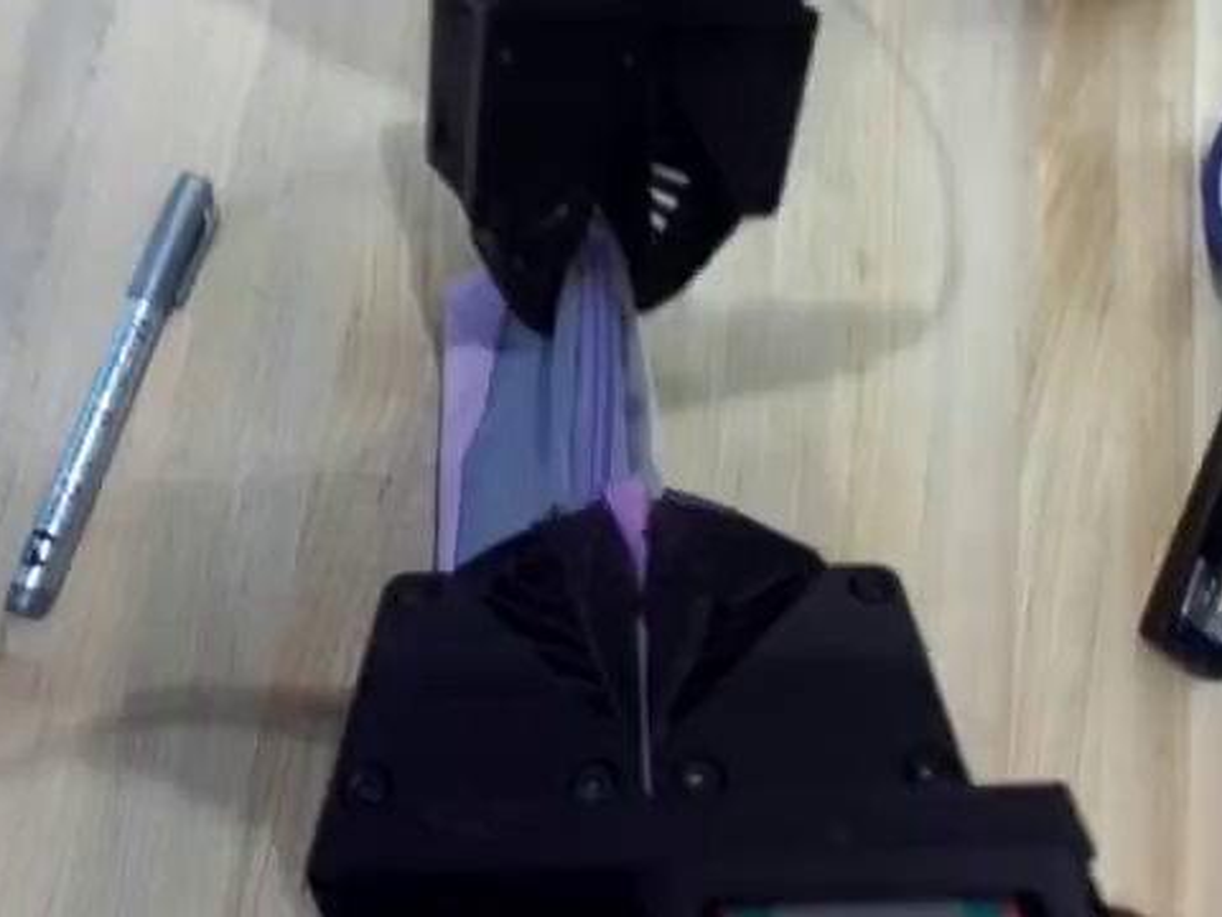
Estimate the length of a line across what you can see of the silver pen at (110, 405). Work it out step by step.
True size: about 14.3 cm
Opposite edges: (23, 616), (205, 178)
Size in pixels = sqrt((205 - 23)^2 + (616 - 178)^2) = 474 px
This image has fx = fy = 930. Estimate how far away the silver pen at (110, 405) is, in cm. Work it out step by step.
Depth = focal length * true size / size in pixels = 930 * 14.3 / 474 = 28.1 cm
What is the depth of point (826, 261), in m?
0.376
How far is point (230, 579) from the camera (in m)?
0.290
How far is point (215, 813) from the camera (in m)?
0.278
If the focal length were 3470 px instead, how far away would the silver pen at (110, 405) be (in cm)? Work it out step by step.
Depth = focal length * true size / size in pixels = 3470 * 14.3 / 474 = 104.7 cm
